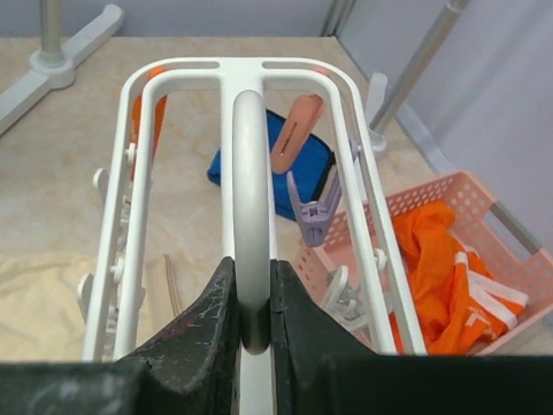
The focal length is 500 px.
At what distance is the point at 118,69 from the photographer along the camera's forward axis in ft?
2.434

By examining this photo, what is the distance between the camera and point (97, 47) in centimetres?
75.7

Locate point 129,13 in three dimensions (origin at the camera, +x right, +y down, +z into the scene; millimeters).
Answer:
(-244, -323, 818)

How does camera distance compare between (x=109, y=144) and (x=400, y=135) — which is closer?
(x=109, y=144)

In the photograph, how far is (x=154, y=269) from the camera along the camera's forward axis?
21.42 inches

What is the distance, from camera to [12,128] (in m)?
0.619

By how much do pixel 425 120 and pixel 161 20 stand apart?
48.6 centimetres

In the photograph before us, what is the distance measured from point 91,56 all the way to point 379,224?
0.650m

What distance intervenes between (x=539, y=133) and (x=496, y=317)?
258 mm

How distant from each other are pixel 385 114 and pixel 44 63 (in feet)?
1.563

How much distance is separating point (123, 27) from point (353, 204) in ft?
2.397

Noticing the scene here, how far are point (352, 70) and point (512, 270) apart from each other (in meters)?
0.463

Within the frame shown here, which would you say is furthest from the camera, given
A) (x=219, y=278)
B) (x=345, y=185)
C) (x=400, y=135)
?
(x=400, y=135)

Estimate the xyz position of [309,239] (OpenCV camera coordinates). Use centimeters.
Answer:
(2.0, 1.9, 29.6)

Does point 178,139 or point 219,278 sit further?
point 178,139

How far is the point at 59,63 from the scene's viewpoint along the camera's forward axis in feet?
2.206

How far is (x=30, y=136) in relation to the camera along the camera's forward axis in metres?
0.620

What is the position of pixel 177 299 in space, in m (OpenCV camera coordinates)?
(-0.106, 0.098, 0.534)

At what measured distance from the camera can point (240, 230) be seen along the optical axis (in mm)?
112

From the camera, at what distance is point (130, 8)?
0.814 meters

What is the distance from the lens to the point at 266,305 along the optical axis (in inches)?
4.89

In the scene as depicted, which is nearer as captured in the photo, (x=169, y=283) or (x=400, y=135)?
(x=169, y=283)

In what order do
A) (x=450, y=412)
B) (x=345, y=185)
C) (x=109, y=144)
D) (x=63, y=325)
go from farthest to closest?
(x=109, y=144) > (x=63, y=325) > (x=345, y=185) > (x=450, y=412)
